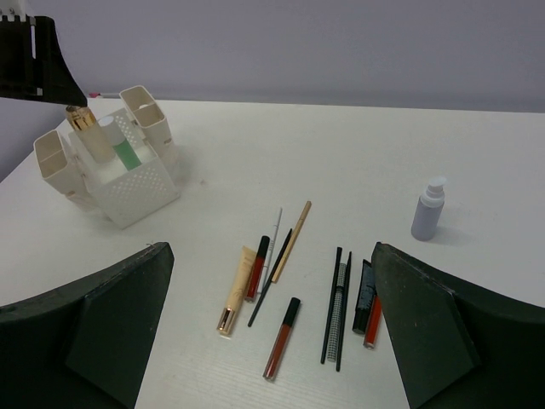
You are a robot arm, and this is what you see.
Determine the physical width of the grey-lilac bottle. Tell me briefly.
32 mm
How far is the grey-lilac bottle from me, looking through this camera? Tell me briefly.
428 mm or so.
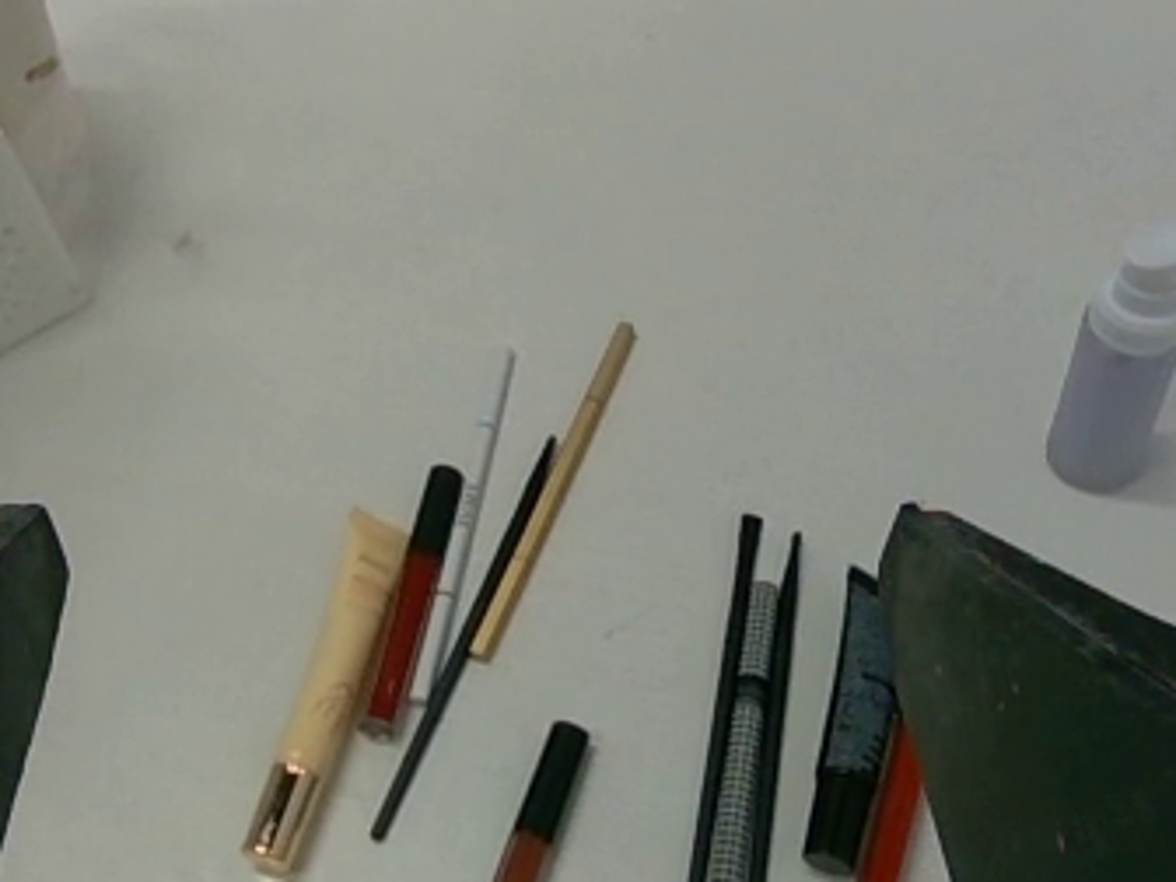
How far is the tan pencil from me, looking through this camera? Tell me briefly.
504 mm or so.
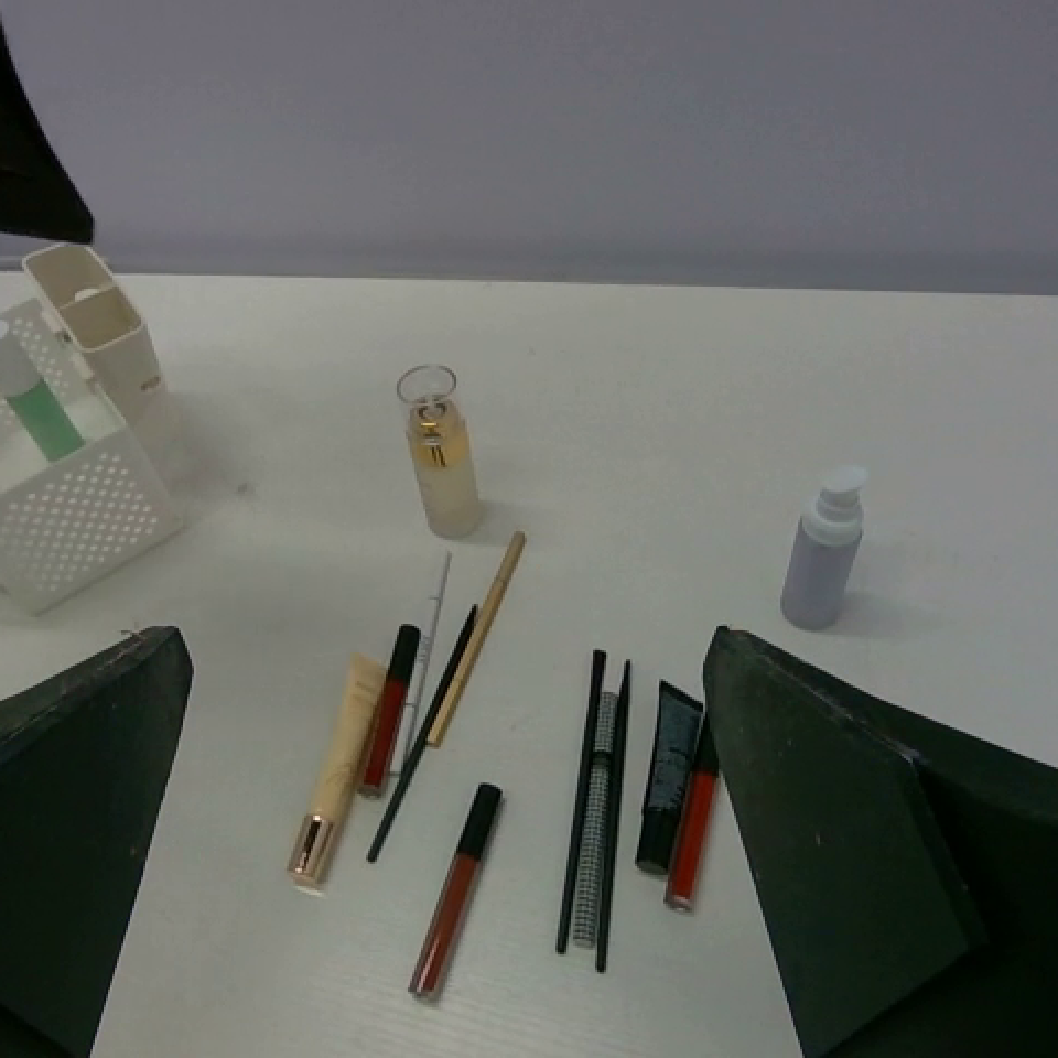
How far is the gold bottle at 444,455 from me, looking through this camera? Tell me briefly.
515 mm or so.
